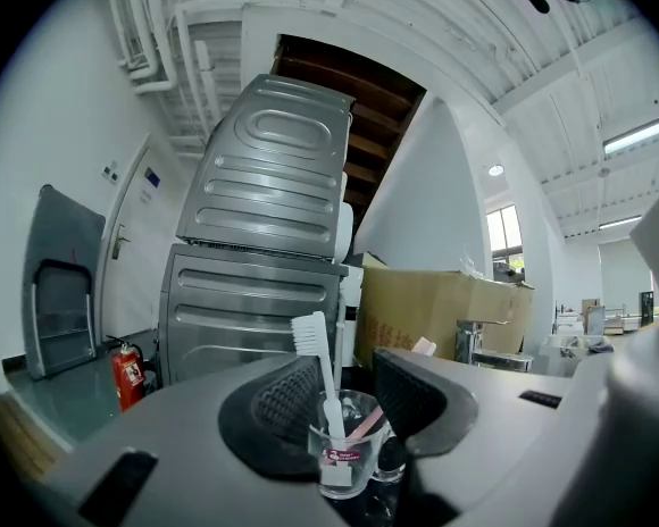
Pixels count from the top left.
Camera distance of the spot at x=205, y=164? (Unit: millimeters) 441 millimeters.
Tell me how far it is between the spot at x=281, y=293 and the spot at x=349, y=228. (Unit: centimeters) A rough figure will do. 32 centimeters.
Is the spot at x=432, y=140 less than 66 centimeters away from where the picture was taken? No.
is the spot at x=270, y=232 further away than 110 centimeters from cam No.
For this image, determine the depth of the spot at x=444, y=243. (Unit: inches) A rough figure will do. 39 inches.
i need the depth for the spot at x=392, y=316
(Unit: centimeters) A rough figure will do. 53 centimeters.
